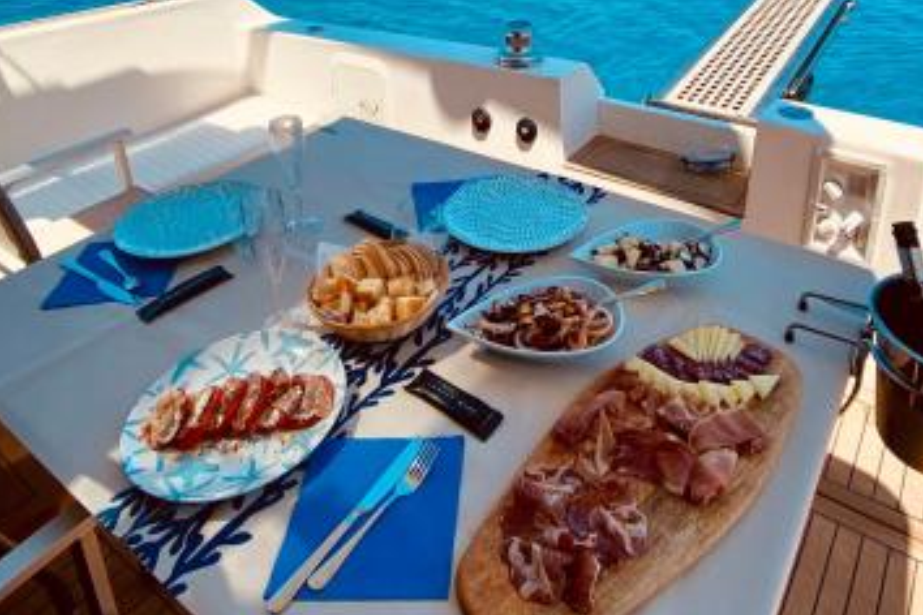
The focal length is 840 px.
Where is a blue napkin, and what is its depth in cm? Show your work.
Position in the image: (392, 538)
Endpoints: (282, 543), (454, 506)
Apparent size = sqrt((454 - 282)^2 + (543 - 506)^2) = 176 px
Real size ≈ 16.6 cm
Depth = focal length * real size / apparent size = 840 * 16.6 / 176 = 79.2 cm
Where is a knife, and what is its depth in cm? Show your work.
Position in the image: (345, 527)
Endpoints: (269, 613), (421, 441)
Apparent size = sqrt((421 - 269)^2 + (613 - 441)^2) = 230 px
Real size ≈ 21.2 cm
Depth = focal length * real size / apparent size = 840 * 21.2 / 230 = 77.4 cm
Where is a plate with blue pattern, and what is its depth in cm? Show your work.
Position in the image: (235, 452)
Endpoints: (136, 486), (329, 347)
Apparent size = sqrt((329 - 136)^2 + (486 - 347)^2) = 238 px
Real size ≈ 24.2 cm
Depth = focal length * real size / apparent size = 840 * 24.2 / 238 = 85.4 cm
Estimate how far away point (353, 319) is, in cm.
102.7
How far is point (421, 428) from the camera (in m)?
0.908
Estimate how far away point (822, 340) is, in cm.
101.6
